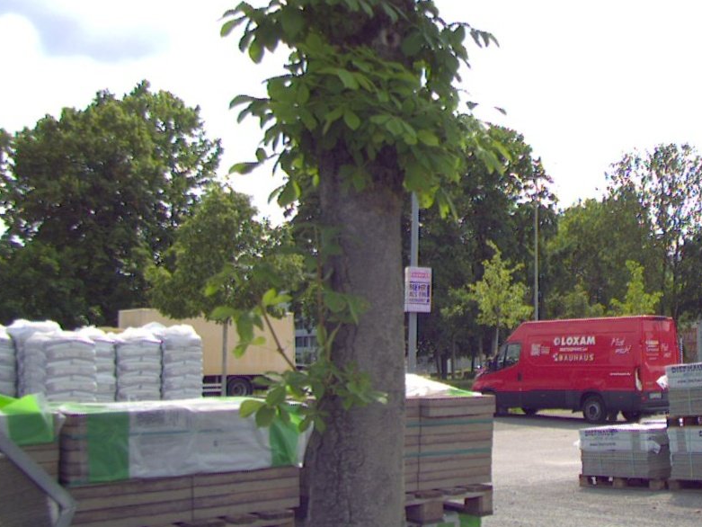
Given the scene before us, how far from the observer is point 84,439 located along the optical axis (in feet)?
11.3

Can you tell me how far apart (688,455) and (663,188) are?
6723 cm

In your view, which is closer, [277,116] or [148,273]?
[277,116]

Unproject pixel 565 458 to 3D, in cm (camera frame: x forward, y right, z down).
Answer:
(1381, 342, 298)

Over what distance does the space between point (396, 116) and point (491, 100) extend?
0.29 meters

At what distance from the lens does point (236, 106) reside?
2.57m

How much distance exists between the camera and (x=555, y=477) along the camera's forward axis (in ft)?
37.2

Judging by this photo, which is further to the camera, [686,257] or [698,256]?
[686,257]

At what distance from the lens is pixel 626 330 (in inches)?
837

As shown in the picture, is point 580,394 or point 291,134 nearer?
point 291,134

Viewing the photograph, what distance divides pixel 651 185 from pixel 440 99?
76.9 metres

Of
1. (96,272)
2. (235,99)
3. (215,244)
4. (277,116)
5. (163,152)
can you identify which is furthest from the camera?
(163,152)

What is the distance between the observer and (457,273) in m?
67.1

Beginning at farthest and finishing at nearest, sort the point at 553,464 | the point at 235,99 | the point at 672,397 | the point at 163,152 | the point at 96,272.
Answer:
the point at 163,152
the point at 96,272
the point at 553,464
the point at 672,397
the point at 235,99

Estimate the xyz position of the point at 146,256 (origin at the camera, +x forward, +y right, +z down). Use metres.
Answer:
(58.90, -13.05, -0.33)

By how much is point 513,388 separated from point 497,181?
4558cm

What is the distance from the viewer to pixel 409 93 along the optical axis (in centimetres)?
258

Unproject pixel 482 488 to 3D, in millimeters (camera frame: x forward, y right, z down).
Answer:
(10374, 1567, 2583)

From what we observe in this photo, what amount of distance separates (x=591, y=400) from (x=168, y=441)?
19514 millimetres

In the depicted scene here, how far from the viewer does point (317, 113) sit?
247cm

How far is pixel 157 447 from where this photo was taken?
3.57 m

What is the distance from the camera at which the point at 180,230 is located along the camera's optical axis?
21476 mm

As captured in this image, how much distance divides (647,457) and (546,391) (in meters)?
13.2
